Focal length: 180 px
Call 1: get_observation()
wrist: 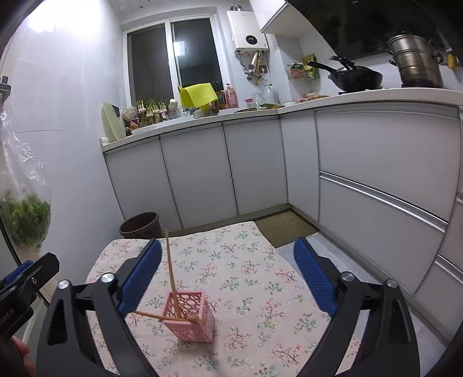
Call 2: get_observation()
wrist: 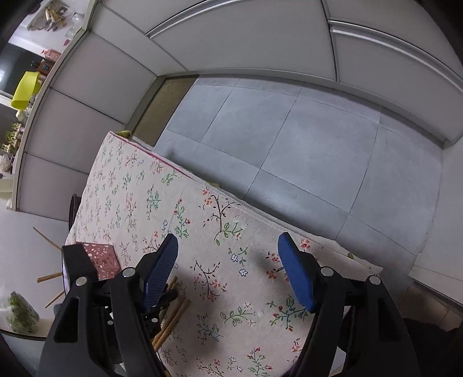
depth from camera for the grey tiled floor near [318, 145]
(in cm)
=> Somewhere near 46.4 cm.
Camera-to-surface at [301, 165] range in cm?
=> I'd estimate 48.3 cm.
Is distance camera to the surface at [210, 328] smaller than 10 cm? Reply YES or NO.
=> NO
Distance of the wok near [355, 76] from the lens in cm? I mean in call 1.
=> I'd estimate 57.1 cm.
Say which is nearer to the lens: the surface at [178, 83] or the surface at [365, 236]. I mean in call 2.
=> The surface at [365, 236], it seems.
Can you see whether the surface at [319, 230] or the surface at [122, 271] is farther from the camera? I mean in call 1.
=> The surface at [319, 230] is further away.
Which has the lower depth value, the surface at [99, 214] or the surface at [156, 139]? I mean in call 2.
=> The surface at [99, 214] is the nearer one.
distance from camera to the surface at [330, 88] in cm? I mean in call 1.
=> Its depth is about 109.6 cm.
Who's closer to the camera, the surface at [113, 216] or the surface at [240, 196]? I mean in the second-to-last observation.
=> The surface at [113, 216] is closer.
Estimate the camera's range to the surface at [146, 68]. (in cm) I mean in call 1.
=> Approximately 136.3 cm.
